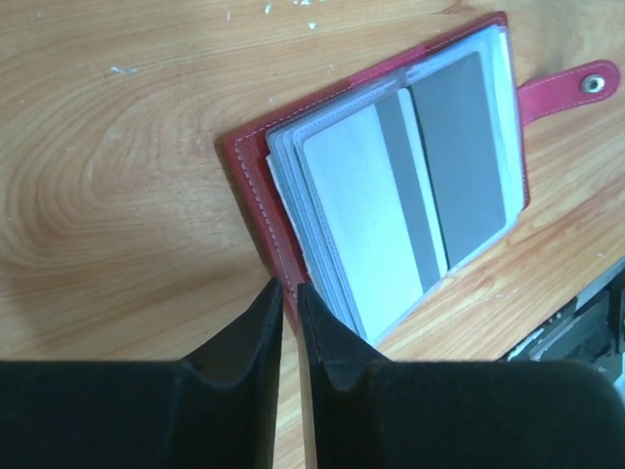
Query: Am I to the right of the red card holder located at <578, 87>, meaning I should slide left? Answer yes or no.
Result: No
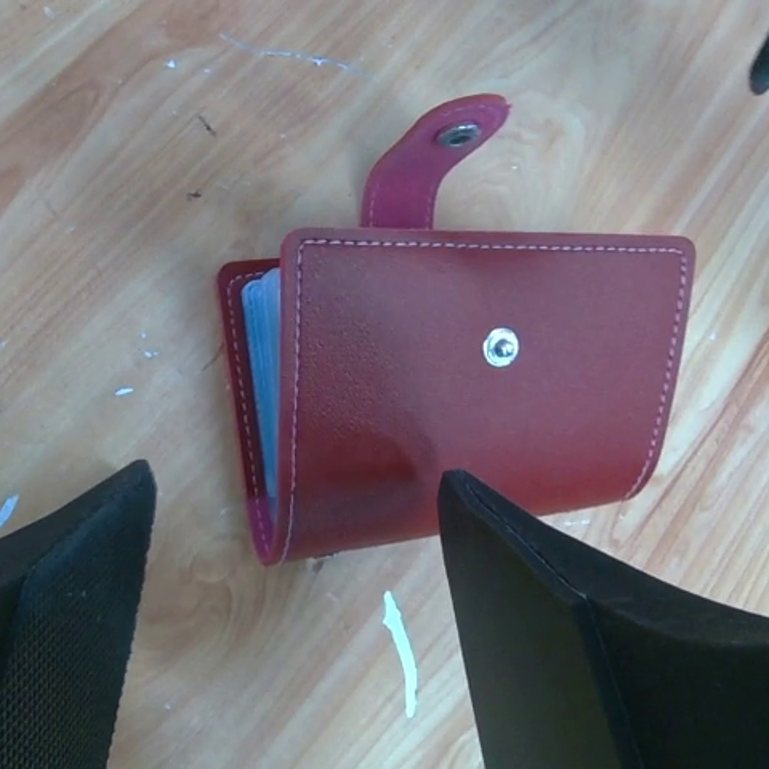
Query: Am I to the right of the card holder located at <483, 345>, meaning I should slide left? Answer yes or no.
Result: No
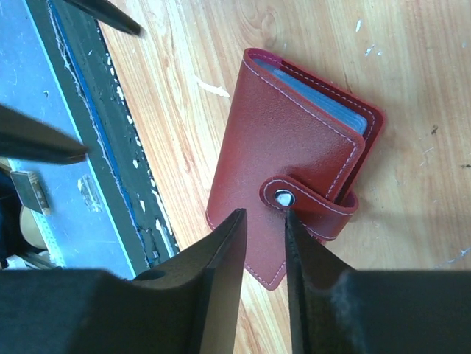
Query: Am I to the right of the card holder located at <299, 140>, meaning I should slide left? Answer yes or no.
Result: No
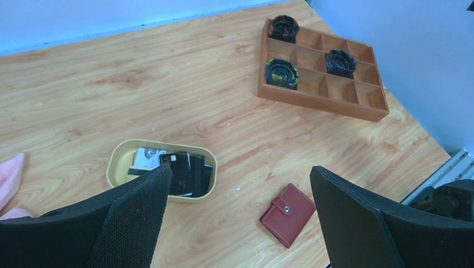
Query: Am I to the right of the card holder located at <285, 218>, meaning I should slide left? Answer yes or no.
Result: No
